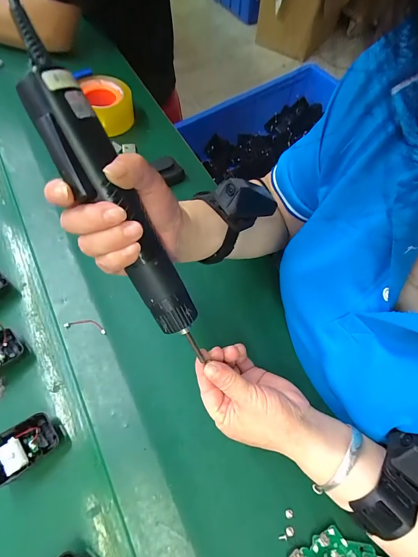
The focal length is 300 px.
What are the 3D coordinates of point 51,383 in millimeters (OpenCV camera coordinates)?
(-185, 123, 354)

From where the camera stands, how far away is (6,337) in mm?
360

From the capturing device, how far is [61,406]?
1.121 feet

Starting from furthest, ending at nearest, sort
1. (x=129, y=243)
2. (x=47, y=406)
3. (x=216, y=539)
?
(x=47, y=406) → (x=216, y=539) → (x=129, y=243)

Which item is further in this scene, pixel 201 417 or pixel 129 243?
pixel 201 417

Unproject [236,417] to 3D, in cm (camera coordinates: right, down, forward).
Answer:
(2.4, 12.2, 26.5)

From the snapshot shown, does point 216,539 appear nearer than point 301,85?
Yes

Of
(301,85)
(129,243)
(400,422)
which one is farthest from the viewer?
(301,85)

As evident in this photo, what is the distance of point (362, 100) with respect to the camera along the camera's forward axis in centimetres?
23.0

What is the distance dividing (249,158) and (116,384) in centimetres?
77.6

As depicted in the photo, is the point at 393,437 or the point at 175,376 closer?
the point at 393,437

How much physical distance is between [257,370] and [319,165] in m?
0.206

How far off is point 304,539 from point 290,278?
25.4 cm

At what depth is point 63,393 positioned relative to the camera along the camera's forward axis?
34.9 cm

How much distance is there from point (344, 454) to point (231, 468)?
0.125 m

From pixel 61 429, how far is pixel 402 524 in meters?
0.324

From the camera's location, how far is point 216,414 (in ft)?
0.888

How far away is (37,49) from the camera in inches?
7.38

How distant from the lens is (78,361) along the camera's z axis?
355mm

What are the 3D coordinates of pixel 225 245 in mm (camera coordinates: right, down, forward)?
(17, -35, 315)

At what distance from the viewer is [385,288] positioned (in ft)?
0.768

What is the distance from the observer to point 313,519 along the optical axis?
29.9cm

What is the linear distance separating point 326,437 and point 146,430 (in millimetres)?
188
